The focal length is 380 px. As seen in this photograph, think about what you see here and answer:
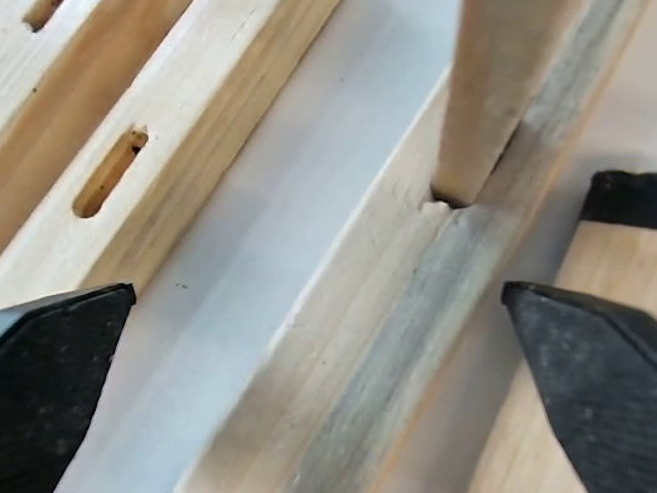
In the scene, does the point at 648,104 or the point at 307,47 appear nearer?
the point at 648,104

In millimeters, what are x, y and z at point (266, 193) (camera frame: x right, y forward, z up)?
(-20, 125, 17)

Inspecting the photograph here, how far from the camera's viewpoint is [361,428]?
0.286 ft

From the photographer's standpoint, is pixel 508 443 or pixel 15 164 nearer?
pixel 508 443

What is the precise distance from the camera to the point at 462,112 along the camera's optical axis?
72 millimetres

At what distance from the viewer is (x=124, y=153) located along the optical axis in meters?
0.120

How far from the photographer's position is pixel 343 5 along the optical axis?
0.479 ft

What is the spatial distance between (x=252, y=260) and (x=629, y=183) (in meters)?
0.105

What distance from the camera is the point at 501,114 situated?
0.069 metres

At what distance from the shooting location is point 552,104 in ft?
0.340

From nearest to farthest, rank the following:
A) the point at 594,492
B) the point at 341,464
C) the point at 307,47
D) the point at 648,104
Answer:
the point at 594,492
the point at 341,464
the point at 648,104
the point at 307,47

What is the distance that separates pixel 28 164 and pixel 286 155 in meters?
0.086

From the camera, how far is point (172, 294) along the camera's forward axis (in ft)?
0.392

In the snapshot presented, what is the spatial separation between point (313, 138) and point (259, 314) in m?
0.060

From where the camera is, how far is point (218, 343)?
0.363ft

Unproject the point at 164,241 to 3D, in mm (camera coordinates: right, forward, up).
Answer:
(-51, 120, 1)

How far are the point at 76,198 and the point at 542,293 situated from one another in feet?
0.416

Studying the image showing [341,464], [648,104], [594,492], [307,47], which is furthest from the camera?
[307,47]

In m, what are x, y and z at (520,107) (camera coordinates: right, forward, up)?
(0.034, 0.069, 0.024)

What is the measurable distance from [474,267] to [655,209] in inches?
1.92

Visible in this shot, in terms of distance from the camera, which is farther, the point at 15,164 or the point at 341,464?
the point at 15,164

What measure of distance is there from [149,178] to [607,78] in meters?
0.129

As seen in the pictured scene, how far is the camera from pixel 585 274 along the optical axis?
0.315ft
